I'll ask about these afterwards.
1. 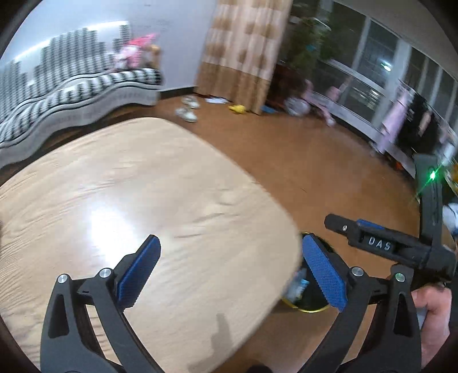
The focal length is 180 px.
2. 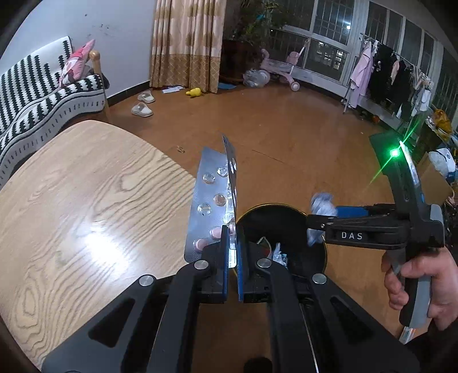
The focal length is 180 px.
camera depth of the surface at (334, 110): 1.9 m
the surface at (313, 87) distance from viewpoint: 2.4 m
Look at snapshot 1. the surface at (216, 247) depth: 0.2 m
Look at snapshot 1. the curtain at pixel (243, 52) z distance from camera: 1.5 m
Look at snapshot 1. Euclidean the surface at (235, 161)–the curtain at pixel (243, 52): 1.3 m
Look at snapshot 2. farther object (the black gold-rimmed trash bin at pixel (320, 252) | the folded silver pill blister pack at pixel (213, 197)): the black gold-rimmed trash bin
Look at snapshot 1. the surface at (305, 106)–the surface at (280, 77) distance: 0.5 m
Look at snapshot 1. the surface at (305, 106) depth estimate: 2.1 m
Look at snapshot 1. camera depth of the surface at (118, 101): 0.7 m
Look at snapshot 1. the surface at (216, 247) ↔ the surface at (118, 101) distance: 0.9 m
